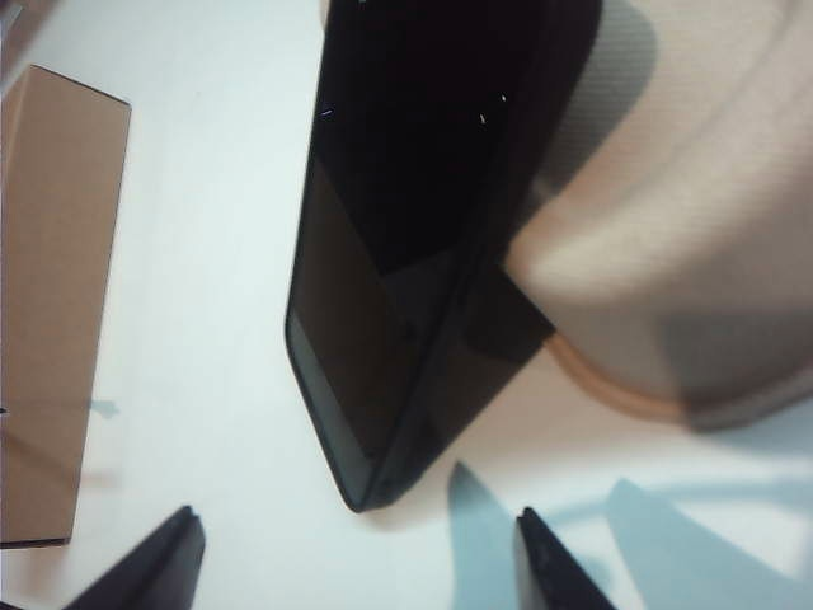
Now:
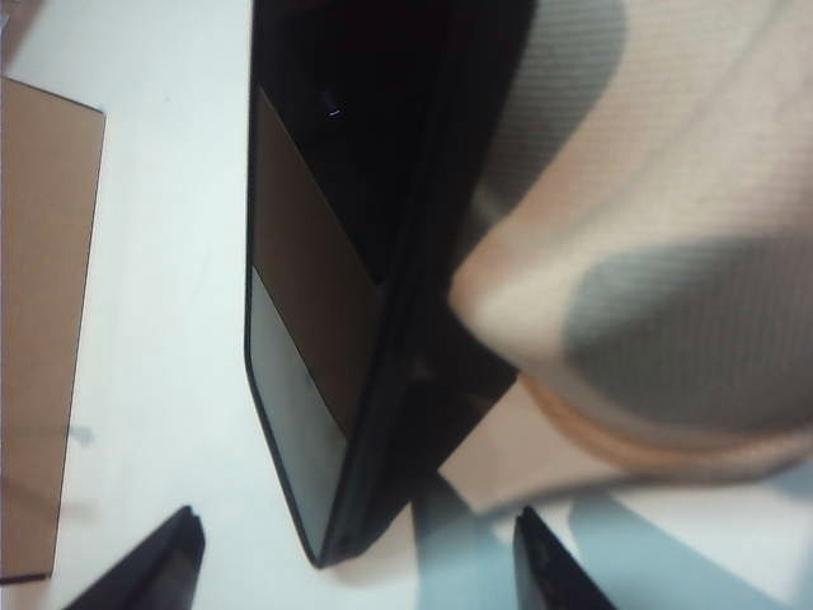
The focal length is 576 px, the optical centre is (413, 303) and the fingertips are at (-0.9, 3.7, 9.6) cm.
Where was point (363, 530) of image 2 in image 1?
[403, 475]
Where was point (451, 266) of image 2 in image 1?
[509, 234]
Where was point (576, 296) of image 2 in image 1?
[617, 255]
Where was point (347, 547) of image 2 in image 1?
[388, 488]
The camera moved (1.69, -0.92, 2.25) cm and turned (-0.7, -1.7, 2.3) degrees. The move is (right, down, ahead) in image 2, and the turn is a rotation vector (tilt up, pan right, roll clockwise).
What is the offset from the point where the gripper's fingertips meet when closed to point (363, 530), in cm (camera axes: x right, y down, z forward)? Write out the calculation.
Same point in image 1: (403, 475)
Lens distortion: small
With the camera's turn undone = (403, 475) rotated by (0.7, 1.7, -2.3) degrees = (427, 467)
Shift in x = 427 - 363 = 64 px
Pixels from centre = 427 - 413 = 14 px
Depth = (focal length * move right - pixels from centre * move ahead) / shift = (576 * 1.69 - 14 * 2.25) / 64 = (973.44 - 31.5) / 64 = 941.94 / 64 = 14.7 cm
Right of the camera = (x - centre x) * depth / focal length = (363 - 413) * 14.7 / 576 = -1.3 cm
Down from the camera = (y - centre y) * depth / focal length = (530 - 303) * 14.7 / 576 = 5.8 cm
Offset = (right, down, depth) - fingertips = (-1.3, 5.8, 14.7) - (-0.9, 3.7, 9.6) = (-0.4, 2.1, 5.1) cm
Would the fingertips close on that exact spot? no
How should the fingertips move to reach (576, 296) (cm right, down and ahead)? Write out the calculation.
Same point in image 1: (617, 255)
Lens distortion: small
With the camera's turn undone = (617, 255) rotated by (0.7, 1.7, -2.3) degrees = (634, 239)
Shift in x = 634 - 576 = 58 px
Pixels from centre = 634 - 413 = 221 px
Depth = (focal length * move right - pixels from centre * move ahead) / shift = (576 * 1.69 - 221 * 2.25) / 58 = (973.44 - 497.25) / 58 = 476.19 / 58 = 8.2 cm
Right of the camera = (x - centre x) * depth / focal length = (576 - 413) * 8.2 / 576 = 2.3 cm
Down from the camera = (y - centre y) * depth / focal length = (296 - 303) * 8.2 / 576 = -0.1 cm
Offset = (right, down, depth) - fingertips = (2.3, -0.1, 8.2) - (-0.9, 3.7, 9.6) = (3.2, -3.8, -1.4) cm
Would the fingertips close on that exact spot? no
